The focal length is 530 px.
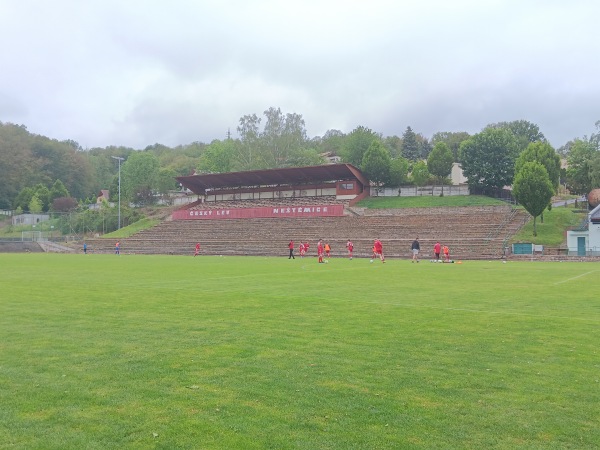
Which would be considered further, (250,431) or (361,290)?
(361,290)

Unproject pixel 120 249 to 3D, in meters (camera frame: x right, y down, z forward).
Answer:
(-20.94, 2.86, 61.62)

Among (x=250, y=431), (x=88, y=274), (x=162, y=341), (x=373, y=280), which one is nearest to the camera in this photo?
(x=250, y=431)

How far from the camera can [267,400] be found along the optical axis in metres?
5.75

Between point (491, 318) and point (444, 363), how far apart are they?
4287 millimetres

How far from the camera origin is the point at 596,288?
56.9 feet

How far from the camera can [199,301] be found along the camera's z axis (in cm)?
1432

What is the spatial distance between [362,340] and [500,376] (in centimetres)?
262

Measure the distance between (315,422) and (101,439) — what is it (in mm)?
1981

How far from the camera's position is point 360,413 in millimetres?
5383

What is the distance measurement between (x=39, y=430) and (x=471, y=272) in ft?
77.4

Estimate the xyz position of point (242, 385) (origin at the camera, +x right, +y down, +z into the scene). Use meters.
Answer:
(-0.68, 1.91, 6.29)

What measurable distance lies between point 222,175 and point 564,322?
69.2m

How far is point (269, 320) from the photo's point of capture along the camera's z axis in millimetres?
10930

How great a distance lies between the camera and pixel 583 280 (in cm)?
2080

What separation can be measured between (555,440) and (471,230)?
162 ft

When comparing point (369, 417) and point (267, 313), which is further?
point (267, 313)

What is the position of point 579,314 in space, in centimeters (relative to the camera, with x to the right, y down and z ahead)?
(616, 197, 1164)

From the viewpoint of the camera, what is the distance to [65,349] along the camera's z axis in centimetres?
824

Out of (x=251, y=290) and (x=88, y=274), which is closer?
(x=251, y=290)

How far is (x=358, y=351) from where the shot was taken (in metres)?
8.02

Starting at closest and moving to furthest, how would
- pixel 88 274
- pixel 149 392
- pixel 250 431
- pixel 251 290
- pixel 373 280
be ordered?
pixel 250 431, pixel 149 392, pixel 251 290, pixel 373 280, pixel 88 274

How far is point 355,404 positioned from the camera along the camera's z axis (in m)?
5.65
